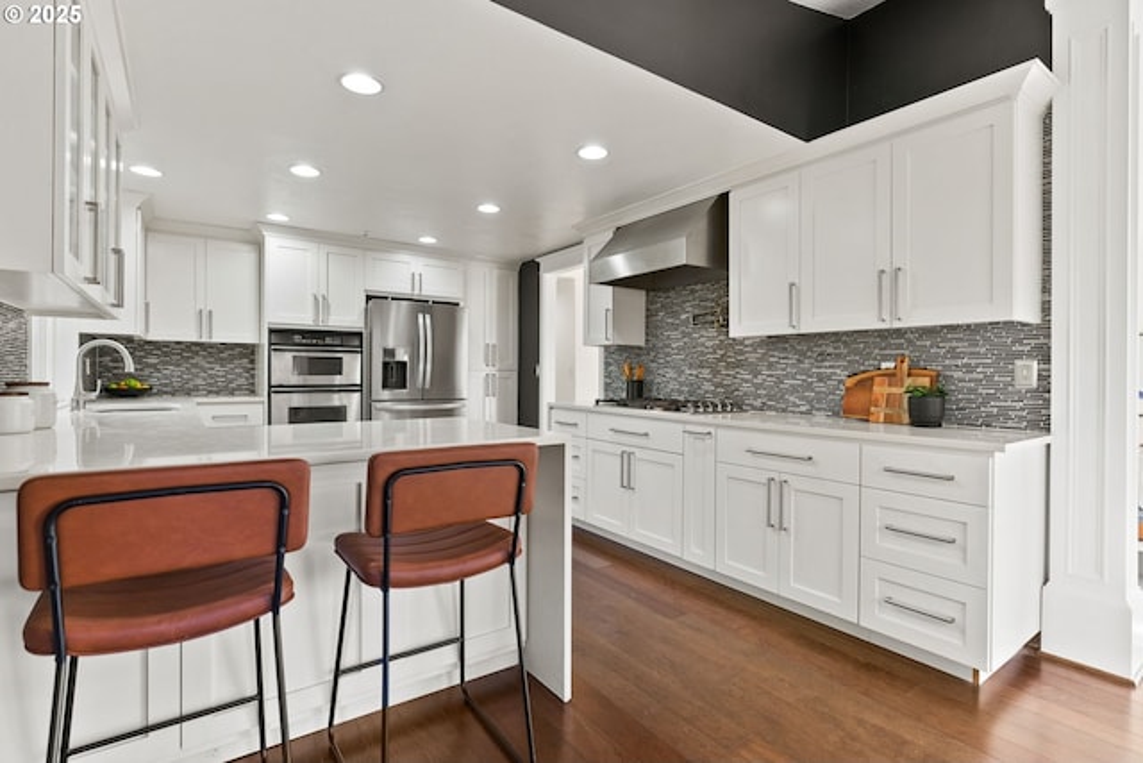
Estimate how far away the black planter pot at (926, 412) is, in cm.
247.3
